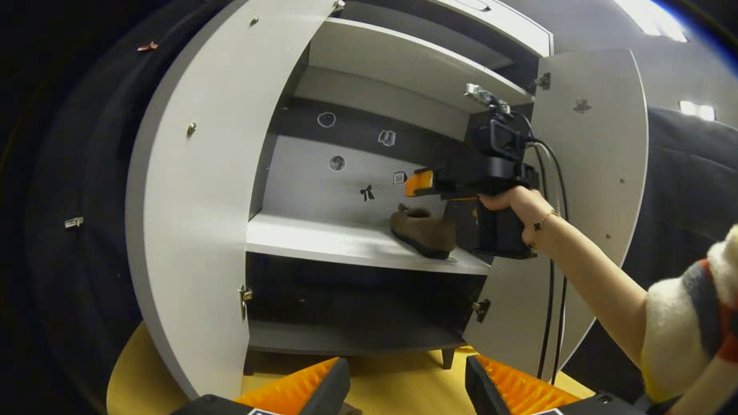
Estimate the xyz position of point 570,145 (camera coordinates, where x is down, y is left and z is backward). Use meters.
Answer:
(-0.146, -0.350, -0.344)

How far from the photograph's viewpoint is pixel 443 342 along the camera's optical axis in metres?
0.447

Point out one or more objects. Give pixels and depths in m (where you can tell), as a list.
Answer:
- yellow wooden floor (416, 413): 0.336 m
- shoe cabinet (377, 77): 0.610 m
- striped fuzzy sleeve (729, 301)

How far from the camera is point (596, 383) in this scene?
28.0 cm

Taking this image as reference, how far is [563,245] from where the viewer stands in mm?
216

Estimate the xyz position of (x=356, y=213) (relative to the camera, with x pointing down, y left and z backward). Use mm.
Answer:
(16, 34, -667)

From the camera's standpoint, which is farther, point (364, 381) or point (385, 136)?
point (385, 136)

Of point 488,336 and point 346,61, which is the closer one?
point 488,336

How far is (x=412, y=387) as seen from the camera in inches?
16.55

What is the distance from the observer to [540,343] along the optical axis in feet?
0.973

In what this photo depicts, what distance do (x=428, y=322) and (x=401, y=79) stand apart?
0.692 meters

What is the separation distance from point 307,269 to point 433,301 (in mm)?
347

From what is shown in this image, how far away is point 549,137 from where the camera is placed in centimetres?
39.5

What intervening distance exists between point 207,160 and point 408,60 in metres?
0.491

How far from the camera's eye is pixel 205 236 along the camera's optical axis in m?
0.188

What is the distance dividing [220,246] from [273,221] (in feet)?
0.953

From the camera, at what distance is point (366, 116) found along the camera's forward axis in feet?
2.066

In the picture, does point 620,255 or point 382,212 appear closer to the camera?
point 620,255
